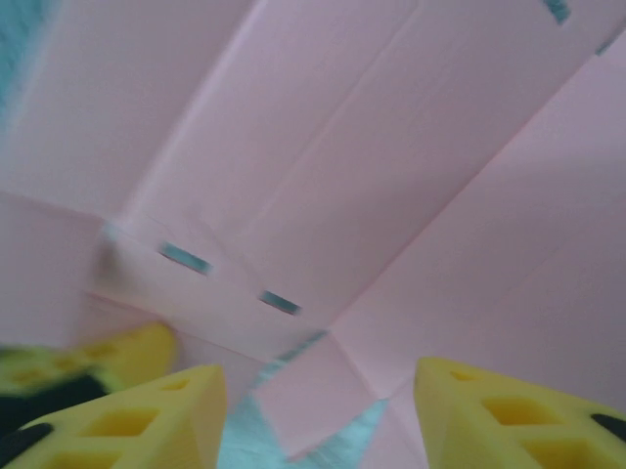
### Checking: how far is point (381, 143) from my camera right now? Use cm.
14.3 centimeters

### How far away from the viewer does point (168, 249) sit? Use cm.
15.2 centimeters

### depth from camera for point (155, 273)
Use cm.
15.9 centimeters

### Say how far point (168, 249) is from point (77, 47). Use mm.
75 millimeters

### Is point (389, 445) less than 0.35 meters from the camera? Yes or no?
Yes

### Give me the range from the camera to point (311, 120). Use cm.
13.4 centimeters

